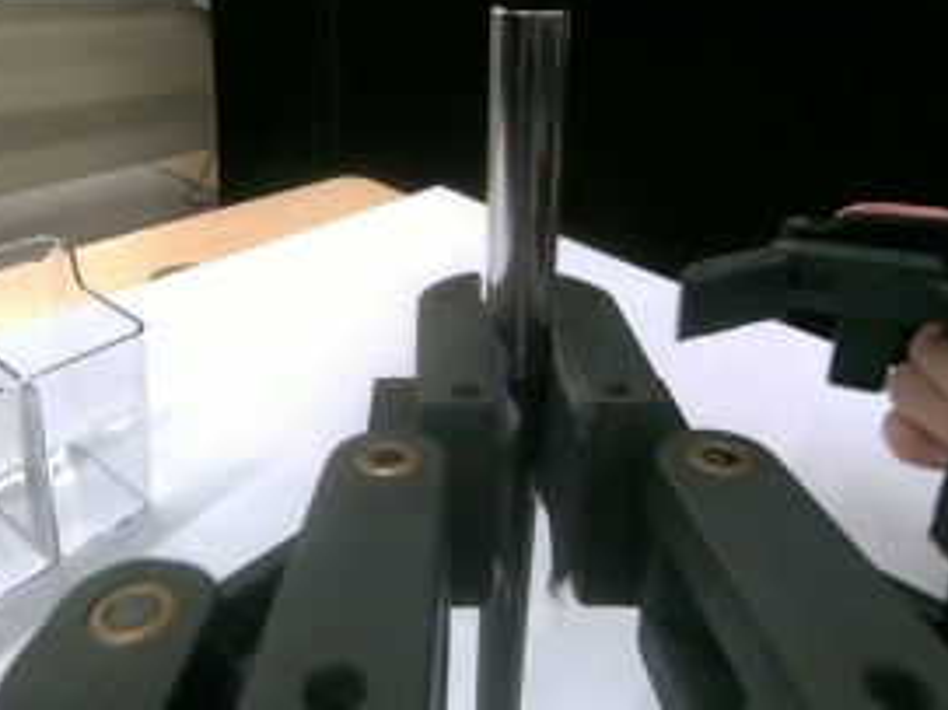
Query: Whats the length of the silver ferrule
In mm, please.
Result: About 41 mm.
